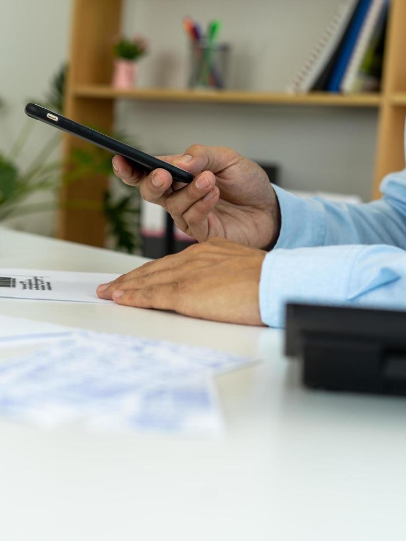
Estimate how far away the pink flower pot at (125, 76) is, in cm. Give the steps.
Edge pixels: (124, 59), (124, 90)
Actual size ≈ 11.2 cm
Size in pixels = 90 − 59 = 31 px
Focal length ≈ 760 px
Distance from the camera = focal length × actual size / size in pixels = 760 × 11.2 / 31 = 274.6 cm
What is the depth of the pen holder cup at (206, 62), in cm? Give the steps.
Edge pixels: (204, 41), (204, 88)
Actual size ≈ 16.5 cm
Size in pixels = 88 − 41 = 47 px
Distance from the camera = focal length × actual size / size in pixels = 760 × 16.5 / 47 = 266.8 cm
